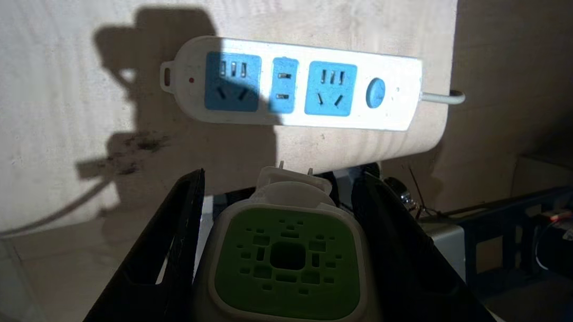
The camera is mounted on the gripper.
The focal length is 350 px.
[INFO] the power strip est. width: 5.1 centimeters
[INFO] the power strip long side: 18.5 centimeters
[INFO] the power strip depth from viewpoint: 23.7 centimeters
